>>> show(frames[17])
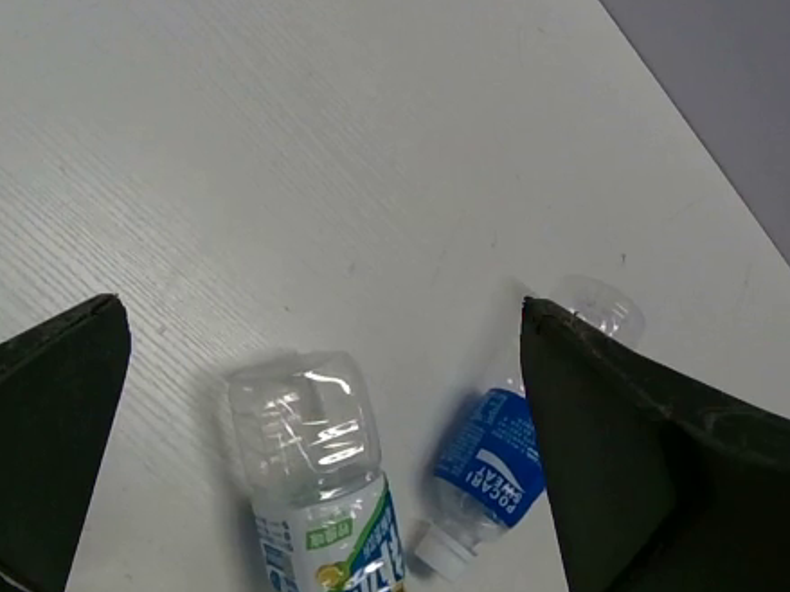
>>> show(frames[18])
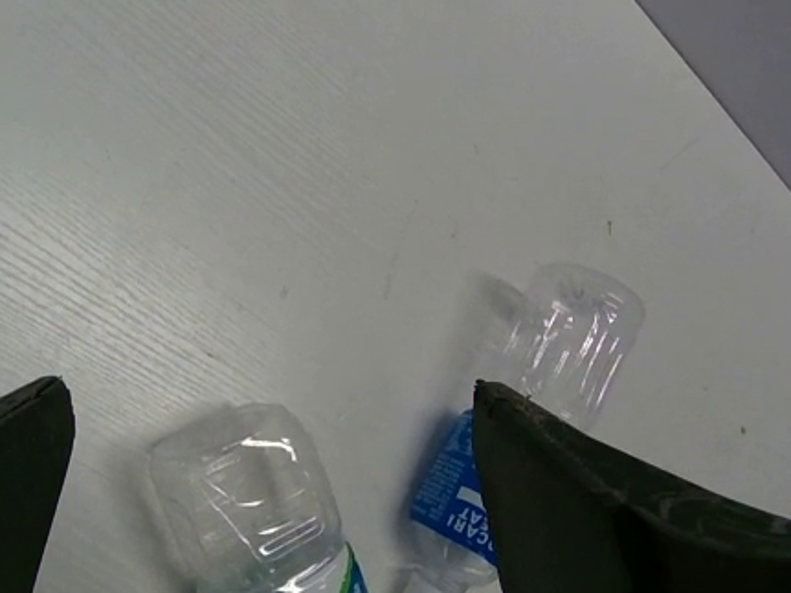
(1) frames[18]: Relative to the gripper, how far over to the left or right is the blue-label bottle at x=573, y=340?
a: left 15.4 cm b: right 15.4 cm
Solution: b
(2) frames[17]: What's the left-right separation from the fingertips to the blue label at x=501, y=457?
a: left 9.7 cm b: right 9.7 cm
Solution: b
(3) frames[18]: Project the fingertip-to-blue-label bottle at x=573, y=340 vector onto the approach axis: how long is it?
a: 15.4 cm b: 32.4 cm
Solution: a
